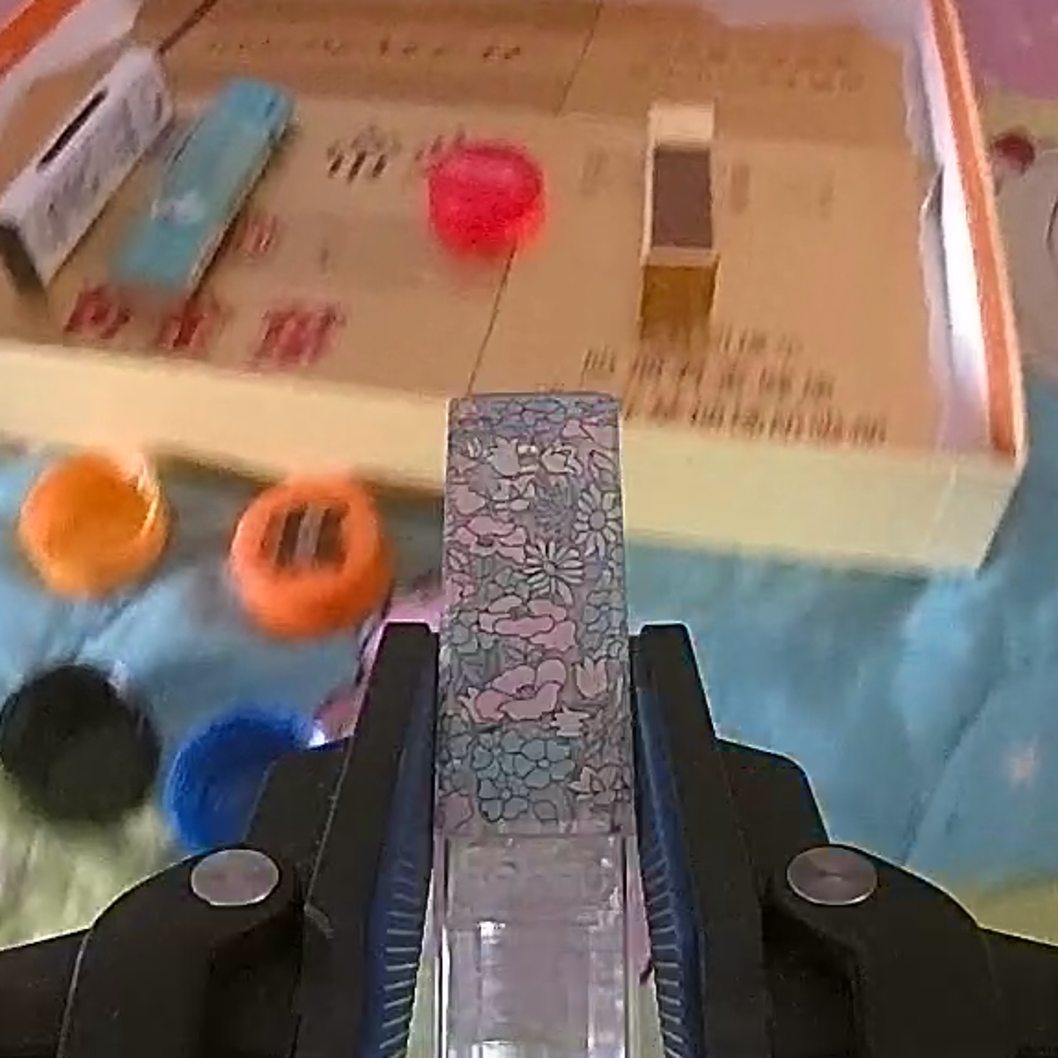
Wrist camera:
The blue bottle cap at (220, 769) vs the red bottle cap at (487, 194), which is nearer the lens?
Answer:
The blue bottle cap
